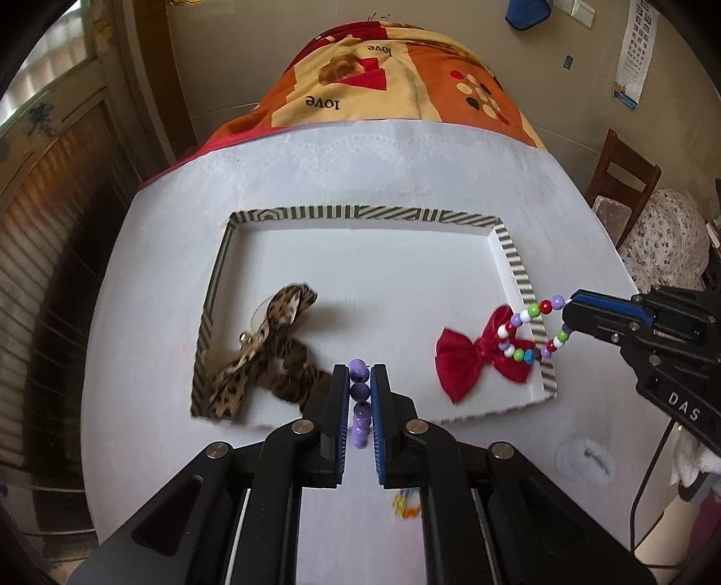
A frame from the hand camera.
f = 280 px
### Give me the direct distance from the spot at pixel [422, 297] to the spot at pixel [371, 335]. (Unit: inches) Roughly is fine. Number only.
3

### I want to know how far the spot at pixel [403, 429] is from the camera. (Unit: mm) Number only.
79

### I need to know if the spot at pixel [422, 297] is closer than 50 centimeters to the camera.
yes

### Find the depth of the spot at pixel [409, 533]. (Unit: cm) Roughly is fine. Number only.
17

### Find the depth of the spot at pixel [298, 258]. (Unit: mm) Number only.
297

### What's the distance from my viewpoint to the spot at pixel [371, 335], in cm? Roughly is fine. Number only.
26

